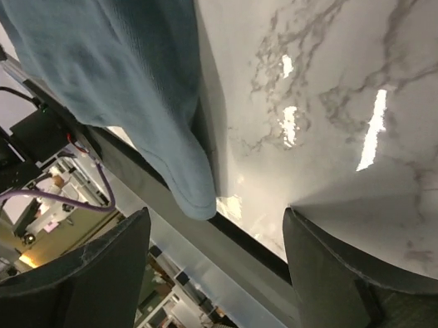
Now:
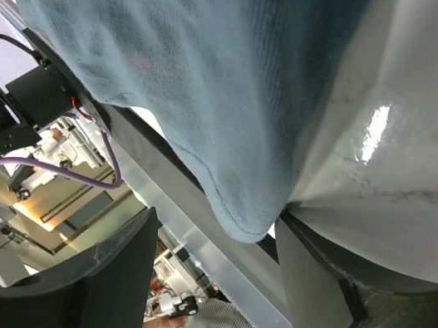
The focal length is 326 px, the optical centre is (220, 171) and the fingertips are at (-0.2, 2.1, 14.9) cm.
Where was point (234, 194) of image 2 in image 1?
[181, 177]
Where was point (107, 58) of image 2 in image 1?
[82, 87]
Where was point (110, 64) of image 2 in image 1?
[85, 91]
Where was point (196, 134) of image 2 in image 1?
[151, 135]
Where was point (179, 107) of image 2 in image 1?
[135, 116]
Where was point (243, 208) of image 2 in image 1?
[188, 185]
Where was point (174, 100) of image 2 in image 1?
[131, 111]
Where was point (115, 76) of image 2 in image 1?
[91, 101]
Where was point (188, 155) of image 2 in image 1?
[151, 156]
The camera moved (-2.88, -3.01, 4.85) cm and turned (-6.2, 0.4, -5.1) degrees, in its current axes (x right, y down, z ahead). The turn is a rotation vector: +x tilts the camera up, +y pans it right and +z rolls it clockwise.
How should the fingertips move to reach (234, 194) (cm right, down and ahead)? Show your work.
Same point in image 1: (181, 177)
Lens distortion: small
With the camera's turn undone = (181, 177) rotated by (6.2, -0.4, 5.1) degrees = (180, 138)
Parallax in y = 138 − 194 = -56 px
Pixels from centre = 138 − 171 = -33 px
Depth = (focal length × move down − pixels from centre × move ahead) / parallax = (326 × (-3.01) − (-33) × 4.85) / (-56) = (-981.26 − (-160.05)) / (-56) = -821.21 / (-56) = 14.7 cm
Right of the camera = (x − centre x) × depth / focal length = (234 − 220) × 14.7 / 326 = 0.6 cm
Down from the camera = (y − centre y) × depth / focal length = (194 − 171) × 14.7 / 326 = 1.0 cm
Offset = (right, down, depth) − fingertips = (0.6, 1.0, 14.7) − (-0.2, 2.1, 14.9) = (0.8, -1.1, -0.2) cm
Between the fingers? maybe
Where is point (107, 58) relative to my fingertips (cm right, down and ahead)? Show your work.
Same point in image 1: (82, 87)
Lens distortion: small
With the camera's turn undone = (82, 87) rotated by (6.2, -0.4, 5.1) degrees = (84, 35)
Parallax in x = 84 − 107 = -23 px
Pixels from centre = 84 − 220 = -136 px
Depth = (focal length × move right − pixels from centre × move ahead) / parallax = (326 × (-2.88) − (-136) × 4.85) / (-23) = (-938.88 − (-659.6)) / (-23) = -279.28 / (-23) = 12.1 cm
Right of the camera = (x − centre x) × depth / focal length = (107 − 220) × 12.1 / 326 = -4.2 cm
Down from the camera = (y − centre y) × depth / focal length = (58 − 171) × 12.1 / 326 = -4.2 cm
Offset = (right, down, depth) − fingertips = (-4.2, -4.2, 12.1) − (-0.2, 2.1, 14.9) = (-4.0, -6.3, -2.8) cm
Between the fingers? no
